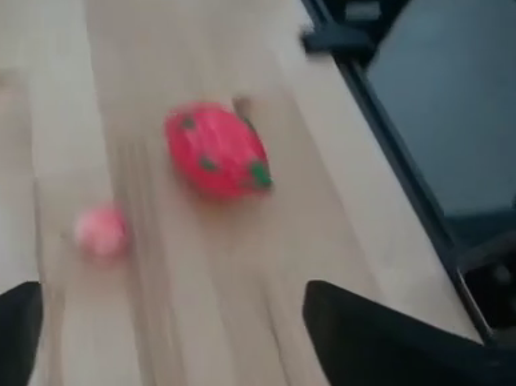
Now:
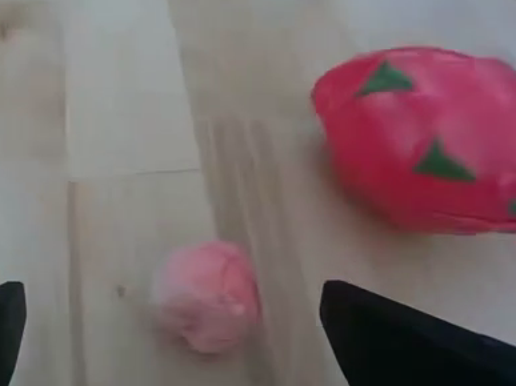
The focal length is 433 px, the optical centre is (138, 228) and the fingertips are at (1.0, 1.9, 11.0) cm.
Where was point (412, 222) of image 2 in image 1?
[209, 193]
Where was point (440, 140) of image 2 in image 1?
[206, 152]
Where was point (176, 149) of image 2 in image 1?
[94, 158]
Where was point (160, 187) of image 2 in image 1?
[85, 179]
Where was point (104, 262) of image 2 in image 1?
[54, 221]
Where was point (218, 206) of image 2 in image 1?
[115, 187]
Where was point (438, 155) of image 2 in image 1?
[206, 159]
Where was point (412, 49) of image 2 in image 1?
[199, 109]
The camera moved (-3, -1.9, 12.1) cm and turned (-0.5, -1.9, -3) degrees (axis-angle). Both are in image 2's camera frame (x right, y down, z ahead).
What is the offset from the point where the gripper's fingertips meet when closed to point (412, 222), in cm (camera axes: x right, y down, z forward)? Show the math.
Same point in image 1: (209, 193)
Lens distortion: small
Corrected for the turn = (209, 193) rotated by (0.5, 1.9, 3) degrees = (226, 193)
Disparity in x = 226 − 412 = -186 px
Pixels from centre = 226 − 138 = 88 px
Depth = (focal length × move right − pixels from centre × move ahead) ÷ disparity = (433 × (-3) − 88 × 12.1) ÷ (-186) = (-1299 − 1064.8) ÷ (-186) = -2363.8 ÷ (-186) = 12.7 cm
Right of the camera = (x − centre x) × depth ÷ focal length = (412 − 138) × 12.7 ÷ 433 = 8.0 cm
Down from the camera = (y − centre y) × depth ÷ focal length = (222 − 228) × 12.7 ÷ 433 = -0.2 cm
From the fingertips = (right, down, depth) − fingertips = (8.0, -0.2, 12.7) − (1.0, 1.9, 11.0) = (7.0, -2.1, 1.7) cm
Would closing now pinch that exact spot? no
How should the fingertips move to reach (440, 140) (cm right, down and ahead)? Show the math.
Same point in image 1: (206, 152)
Lens distortion: small
Corrected for the turn = (206, 152) rotated by (0.5, 1.9, 3) degrees = (225, 152)
Disparity in x = 225 − 440 = -215 px
Pixels from centre = 225 − 138 = 87 px
Depth = (focal length × move right − pixels from centre × move ahead) ÷ disparity = (433 × (-3) − 87 × 12.1) ÷ (-215) = (-1299 − 1052.7) ÷ (-215) = -2351.7 ÷ (-215) = 10.9 cm
Right of the camera = (x − centre x) × depth ÷ focal length = (440 − 138) × 10.9 ÷ 433 = 7.6 cm
Down from the camera = (y − centre y) × depth ÷ focal length = (140 − 228) × 10.9 ÷ 433 = -2.2 cm
From the fingertips = (right, down, depth) − fingertips = (7.6, -2.2, 10.9) − (1.0, 1.9, 11.0) = (6.6, -4.1, -0.1) cm
Would closing now pinch that exact spot? no
